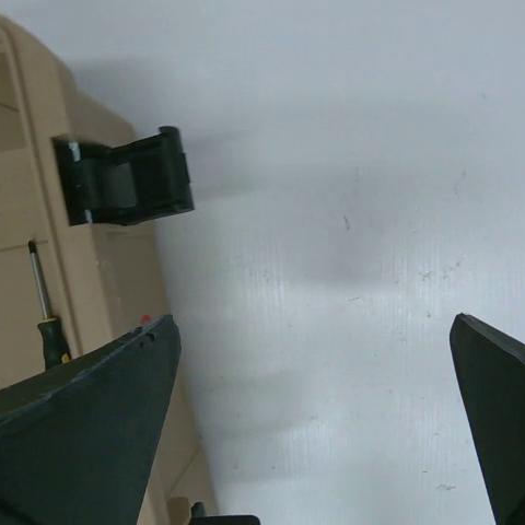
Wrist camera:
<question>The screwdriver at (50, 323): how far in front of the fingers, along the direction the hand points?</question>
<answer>That'd be 15.3 centimeters.</answer>
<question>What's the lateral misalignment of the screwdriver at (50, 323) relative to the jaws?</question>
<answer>Probably 24.6 centimeters to the left.</answer>
